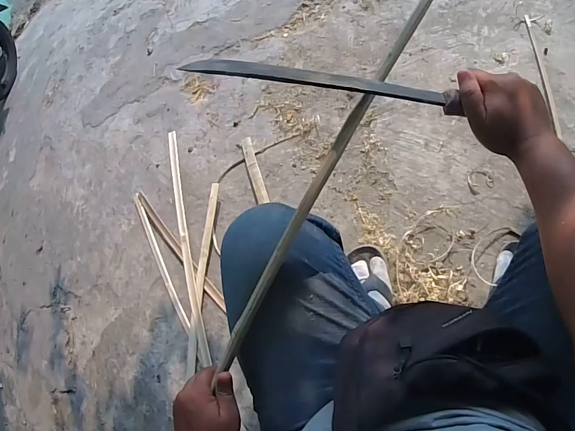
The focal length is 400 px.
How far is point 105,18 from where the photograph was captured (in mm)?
1467

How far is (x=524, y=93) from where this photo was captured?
356 mm

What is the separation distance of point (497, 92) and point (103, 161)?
3.654 ft

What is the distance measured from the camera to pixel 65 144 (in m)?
1.228

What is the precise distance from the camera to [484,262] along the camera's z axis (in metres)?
0.753

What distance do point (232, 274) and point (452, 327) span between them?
27.4 centimetres

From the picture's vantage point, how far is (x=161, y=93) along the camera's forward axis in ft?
3.837

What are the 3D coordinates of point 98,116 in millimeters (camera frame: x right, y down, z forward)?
(-654, -304, 1224)

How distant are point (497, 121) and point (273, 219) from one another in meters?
0.284

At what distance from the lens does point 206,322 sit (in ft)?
2.900

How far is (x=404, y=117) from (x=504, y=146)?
0.557 meters

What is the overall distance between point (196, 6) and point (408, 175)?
992 millimetres

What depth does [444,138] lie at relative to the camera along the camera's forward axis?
845 millimetres

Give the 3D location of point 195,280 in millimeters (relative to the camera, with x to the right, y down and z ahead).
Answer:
(-217, 151, 917)

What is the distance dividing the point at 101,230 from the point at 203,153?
37.5cm

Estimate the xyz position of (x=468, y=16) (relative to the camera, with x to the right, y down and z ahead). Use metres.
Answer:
(0.474, -0.547, 0.920)

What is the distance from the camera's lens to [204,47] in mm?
1180

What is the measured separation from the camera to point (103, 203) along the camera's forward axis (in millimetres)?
1089
